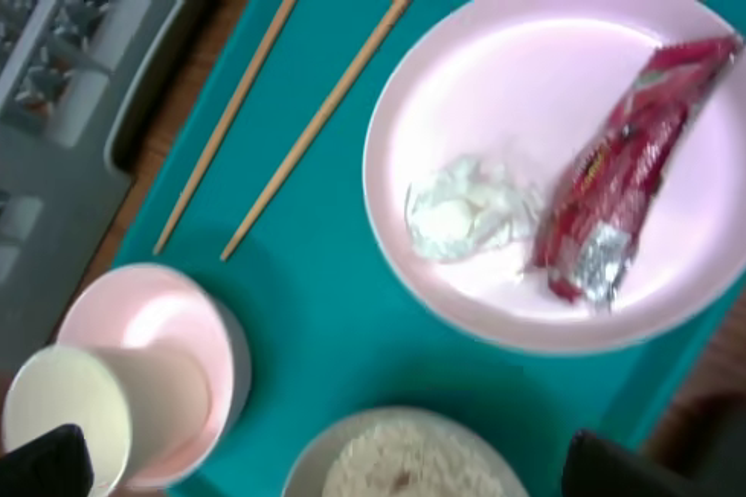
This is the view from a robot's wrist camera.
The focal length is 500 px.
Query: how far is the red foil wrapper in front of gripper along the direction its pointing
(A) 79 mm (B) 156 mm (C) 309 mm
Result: (B)
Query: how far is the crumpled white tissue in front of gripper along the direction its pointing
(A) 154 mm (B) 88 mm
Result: (A)
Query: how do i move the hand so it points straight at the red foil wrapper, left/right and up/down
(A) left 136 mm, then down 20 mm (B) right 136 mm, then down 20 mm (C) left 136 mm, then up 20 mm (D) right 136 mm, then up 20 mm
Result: (D)
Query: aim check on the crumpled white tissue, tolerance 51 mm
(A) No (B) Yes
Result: (A)
